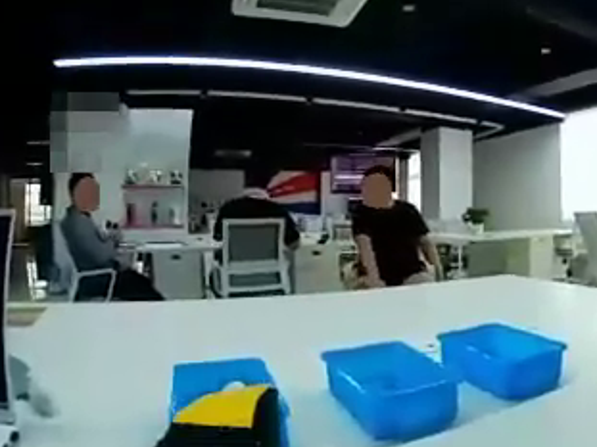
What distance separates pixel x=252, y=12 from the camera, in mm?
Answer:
2683 mm
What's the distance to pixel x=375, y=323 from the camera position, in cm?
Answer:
86.2 cm
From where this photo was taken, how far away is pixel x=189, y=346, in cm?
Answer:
73.3 cm
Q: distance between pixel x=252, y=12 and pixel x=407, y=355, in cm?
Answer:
279.7 cm
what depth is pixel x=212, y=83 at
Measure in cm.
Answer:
473.1 cm
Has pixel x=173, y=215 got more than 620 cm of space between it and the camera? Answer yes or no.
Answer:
no
